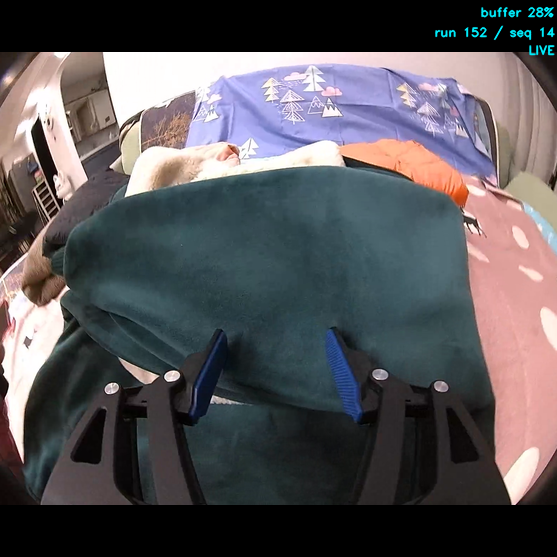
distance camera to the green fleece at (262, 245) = 0.135 m
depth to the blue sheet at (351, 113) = 0.654 m
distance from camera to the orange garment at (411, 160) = 0.203 m
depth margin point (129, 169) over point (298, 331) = 0.937 m
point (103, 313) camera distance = 0.139 m
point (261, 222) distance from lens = 0.139 m
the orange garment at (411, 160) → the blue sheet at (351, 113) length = 0.695 m
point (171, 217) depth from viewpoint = 0.147 m
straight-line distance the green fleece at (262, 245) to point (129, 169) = 1.506 m
